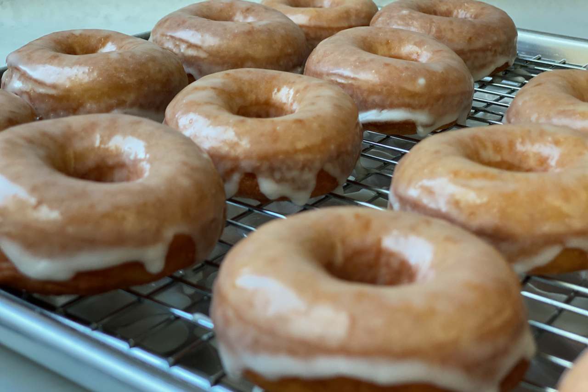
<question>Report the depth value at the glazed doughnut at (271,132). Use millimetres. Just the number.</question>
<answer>398</answer>
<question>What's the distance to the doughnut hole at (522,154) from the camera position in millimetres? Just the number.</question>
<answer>394</answer>
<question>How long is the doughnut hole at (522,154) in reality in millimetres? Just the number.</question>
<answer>49</answer>
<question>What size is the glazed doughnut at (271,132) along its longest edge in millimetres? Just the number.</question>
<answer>82</answer>
